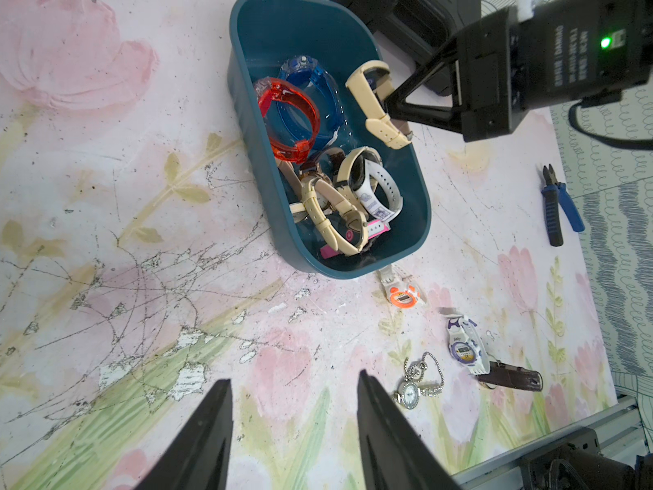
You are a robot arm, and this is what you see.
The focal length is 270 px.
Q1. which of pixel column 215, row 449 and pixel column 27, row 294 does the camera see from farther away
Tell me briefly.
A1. It would be pixel column 27, row 294.

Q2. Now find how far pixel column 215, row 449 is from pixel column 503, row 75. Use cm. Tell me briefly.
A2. They're about 22.3 cm apart.

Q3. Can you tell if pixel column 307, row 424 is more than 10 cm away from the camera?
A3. yes

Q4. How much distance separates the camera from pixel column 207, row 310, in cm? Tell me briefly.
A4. Depth: 22.0 cm.

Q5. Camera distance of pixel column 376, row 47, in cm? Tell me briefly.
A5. Roughly 29.6 cm from the viewpoint.

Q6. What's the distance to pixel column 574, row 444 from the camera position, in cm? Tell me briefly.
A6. Close to 45.7 cm.

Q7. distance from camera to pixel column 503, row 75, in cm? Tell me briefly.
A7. It's about 17.3 cm away.

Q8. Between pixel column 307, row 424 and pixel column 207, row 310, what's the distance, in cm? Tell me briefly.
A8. I'd say 13.2 cm.

